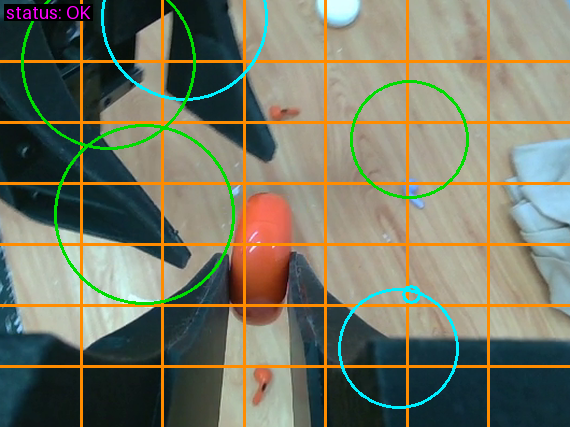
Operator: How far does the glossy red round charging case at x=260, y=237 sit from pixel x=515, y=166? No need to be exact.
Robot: 410 millimeters.
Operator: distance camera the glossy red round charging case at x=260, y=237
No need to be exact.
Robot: 138 millimeters.
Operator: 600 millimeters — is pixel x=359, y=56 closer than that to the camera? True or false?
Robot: True.
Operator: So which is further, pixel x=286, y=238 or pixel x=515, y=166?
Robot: Pixel x=515, y=166.
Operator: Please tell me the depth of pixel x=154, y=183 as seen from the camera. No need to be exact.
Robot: 418 millimeters.
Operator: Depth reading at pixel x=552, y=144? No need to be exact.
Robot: 449 millimeters.
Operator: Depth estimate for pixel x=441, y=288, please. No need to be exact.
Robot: 418 millimeters.
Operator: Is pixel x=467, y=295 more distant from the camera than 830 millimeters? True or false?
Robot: False.
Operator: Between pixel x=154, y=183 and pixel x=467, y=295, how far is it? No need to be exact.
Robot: 332 millimeters.
